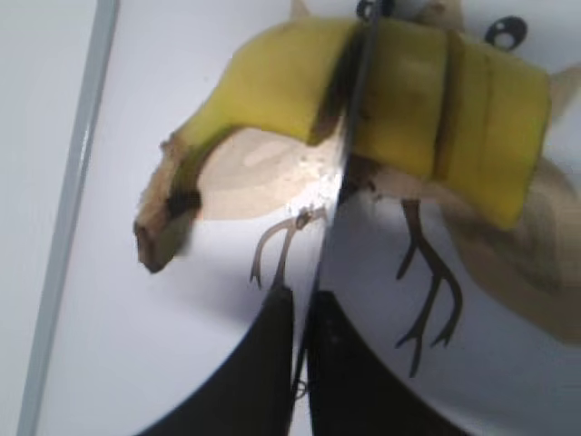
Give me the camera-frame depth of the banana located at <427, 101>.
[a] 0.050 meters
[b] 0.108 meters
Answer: [b] 0.108 meters
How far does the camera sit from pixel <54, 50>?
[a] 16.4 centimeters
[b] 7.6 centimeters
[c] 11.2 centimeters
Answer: [a] 16.4 centimeters
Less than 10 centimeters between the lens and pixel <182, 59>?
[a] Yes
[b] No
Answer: [b] No
